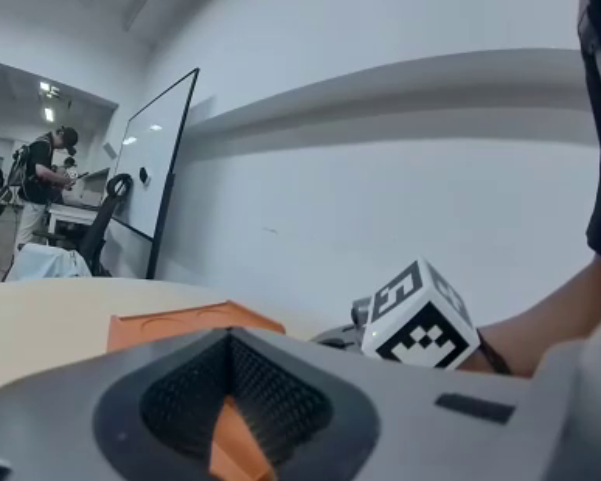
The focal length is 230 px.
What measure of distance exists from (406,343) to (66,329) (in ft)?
1.574

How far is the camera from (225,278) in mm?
1062

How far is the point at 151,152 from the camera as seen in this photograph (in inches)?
42.95

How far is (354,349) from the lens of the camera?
215mm

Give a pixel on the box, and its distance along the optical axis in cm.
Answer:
[187, 326], 32.1 cm

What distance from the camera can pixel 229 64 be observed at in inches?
39.91

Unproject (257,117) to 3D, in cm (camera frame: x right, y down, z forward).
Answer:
(-17.7, -57.3, 98.8)

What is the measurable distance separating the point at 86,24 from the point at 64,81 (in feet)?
2.808

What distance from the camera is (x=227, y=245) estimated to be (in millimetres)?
1088

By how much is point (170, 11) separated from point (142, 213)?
2544 mm

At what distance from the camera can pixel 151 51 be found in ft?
7.064

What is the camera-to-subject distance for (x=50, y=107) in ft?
8.249

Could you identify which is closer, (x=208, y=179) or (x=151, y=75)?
(x=208, y=179)

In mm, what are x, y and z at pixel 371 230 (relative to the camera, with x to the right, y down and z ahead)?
(218, -29, 740)

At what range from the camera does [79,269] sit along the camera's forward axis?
0.879 metres

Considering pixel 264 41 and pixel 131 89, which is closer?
pixel 264 41

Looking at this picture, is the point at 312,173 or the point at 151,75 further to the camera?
the point at 151,75

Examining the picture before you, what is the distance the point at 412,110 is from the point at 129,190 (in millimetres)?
1577
